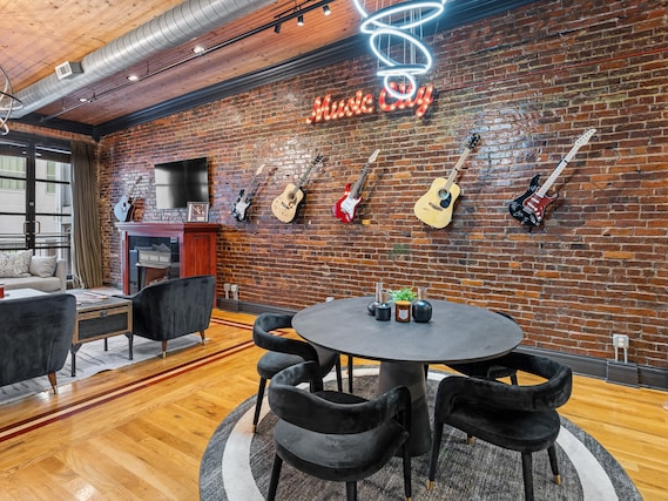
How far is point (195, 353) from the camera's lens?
12.7 ft

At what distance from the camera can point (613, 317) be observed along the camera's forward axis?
3152mm

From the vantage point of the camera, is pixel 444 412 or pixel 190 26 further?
pixel 190 26

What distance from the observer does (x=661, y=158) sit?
294 cm

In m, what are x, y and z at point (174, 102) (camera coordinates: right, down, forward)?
(-2.60, -2.41, 6.39)

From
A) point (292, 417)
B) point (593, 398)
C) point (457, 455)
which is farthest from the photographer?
point (593, 398)

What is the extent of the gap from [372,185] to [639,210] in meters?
2.44

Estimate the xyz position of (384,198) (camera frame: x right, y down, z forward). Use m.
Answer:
(0.57, -0.57, 4.30)

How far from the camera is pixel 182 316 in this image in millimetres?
3824

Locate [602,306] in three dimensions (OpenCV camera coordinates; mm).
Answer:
(2260, 474, 3195)

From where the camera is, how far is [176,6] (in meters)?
3.50

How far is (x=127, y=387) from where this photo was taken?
3099mm

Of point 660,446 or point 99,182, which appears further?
point 99,182

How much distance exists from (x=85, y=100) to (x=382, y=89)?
4.95 m

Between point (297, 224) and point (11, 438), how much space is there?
337 centimetres

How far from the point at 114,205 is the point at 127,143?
126cm

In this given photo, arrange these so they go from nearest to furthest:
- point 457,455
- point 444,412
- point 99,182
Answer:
point 444,412
point 457,455
point 99,182

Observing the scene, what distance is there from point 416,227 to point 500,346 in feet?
8.21

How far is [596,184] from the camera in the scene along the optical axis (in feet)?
10.4

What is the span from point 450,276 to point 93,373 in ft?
11.1

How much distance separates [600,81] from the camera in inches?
124

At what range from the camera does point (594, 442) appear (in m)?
2.22

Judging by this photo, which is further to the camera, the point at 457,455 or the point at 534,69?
the point at 534,69
